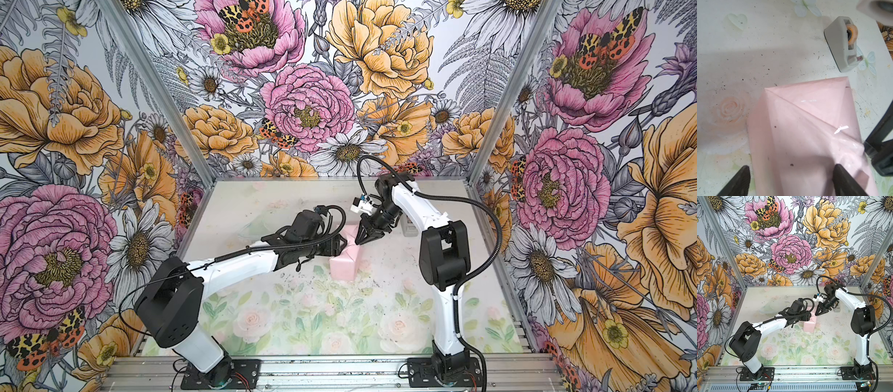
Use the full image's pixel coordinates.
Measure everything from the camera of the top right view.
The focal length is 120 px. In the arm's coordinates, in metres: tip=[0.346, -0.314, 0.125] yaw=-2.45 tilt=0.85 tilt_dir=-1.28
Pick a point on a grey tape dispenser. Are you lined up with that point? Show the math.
Grey tape dispenser: at (839, 46)
Where the gripper would land if it went straight down: (791, 173)
Error right in the picture ≈ 0.168 m
Error up in the picture ≈ 0.231 m
Picture right, in the arm's axes = (cos(yaw), sin(yaw)) = (cos(-2.45), sin(-2.45)) = (-0.770, -0.638)
Picture up, in the arm's axes = (-sin(yaw), cos(yaw)) = (0.638, -0.770)
Move = error right × picture right + error up × picture up = 0.168 × (-0.770, -0.638) + 0.231 × (0.638, -0.770) = (0.018, -0.285) m
Target = tip + move = (0.346, -0.314) + (0.018, -0.285) = (0.364, -0.599) m
Length of the move = √(0.018² + (-0.285)²) = 0.286 m
Lined up (within 0.02 m)? 0.286 ≥ 0.02, so no
